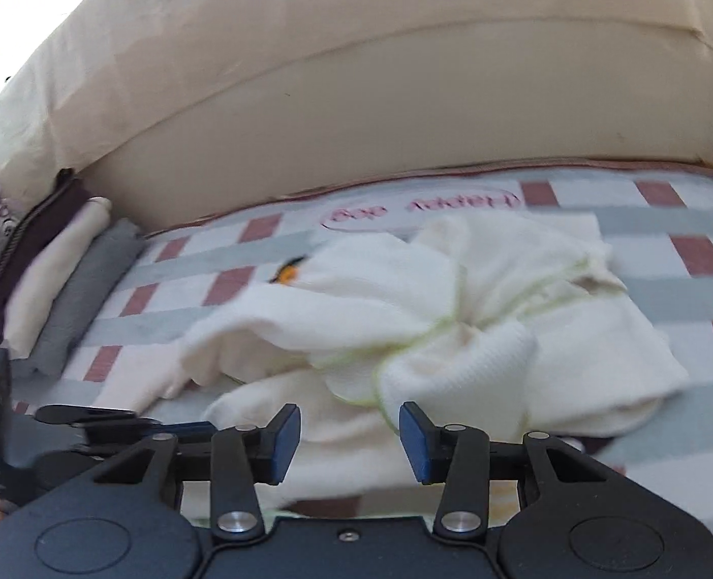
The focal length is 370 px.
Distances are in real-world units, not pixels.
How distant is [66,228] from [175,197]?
0.231 metres

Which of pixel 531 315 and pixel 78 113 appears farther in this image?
pixel 78 113

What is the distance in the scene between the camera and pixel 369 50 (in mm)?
445

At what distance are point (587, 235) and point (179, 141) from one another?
0.637 m

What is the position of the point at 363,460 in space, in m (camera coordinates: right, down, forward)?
(0.006, 0.135, 0.276)

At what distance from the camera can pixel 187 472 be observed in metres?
0.080

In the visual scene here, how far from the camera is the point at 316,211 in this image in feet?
1.847

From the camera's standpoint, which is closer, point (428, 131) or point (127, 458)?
point (127, 458)

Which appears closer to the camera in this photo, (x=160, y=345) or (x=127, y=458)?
(x=127, y=458)

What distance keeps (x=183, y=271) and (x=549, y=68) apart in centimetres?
63.9

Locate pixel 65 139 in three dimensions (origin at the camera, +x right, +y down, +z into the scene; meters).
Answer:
(-0.577, -0.322, 0.547)

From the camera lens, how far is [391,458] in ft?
0.885

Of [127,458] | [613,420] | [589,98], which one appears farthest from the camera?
[589,98]

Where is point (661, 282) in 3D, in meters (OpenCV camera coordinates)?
(0.318, -0.018, 0.299)

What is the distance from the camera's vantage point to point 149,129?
555 mm

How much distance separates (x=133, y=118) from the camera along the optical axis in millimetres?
533

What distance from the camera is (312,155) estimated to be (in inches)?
22.85

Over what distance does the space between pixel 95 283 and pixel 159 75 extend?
0.399 meters

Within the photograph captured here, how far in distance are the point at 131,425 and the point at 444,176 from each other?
49.9 cm

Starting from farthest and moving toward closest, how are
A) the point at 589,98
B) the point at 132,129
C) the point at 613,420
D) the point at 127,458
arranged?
the point at 132,129 → the point at 589,98 → the point at 613,420 → the point at 127,458

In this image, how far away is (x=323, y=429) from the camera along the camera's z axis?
298mm

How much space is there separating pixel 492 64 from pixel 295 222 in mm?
373

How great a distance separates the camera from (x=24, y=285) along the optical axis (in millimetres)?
461
